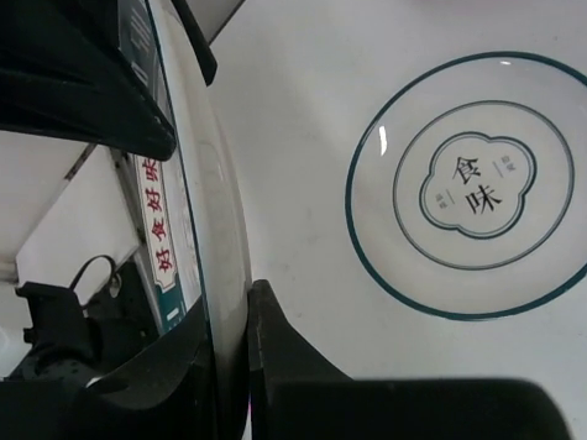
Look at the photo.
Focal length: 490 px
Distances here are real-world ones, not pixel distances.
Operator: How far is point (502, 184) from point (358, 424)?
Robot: 324 mm.
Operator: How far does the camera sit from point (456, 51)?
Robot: 369 mm.
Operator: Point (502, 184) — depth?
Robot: 326 mm.
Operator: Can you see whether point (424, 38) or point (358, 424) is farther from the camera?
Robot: Point (424, 38).
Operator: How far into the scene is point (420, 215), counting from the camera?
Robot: 355 mm.
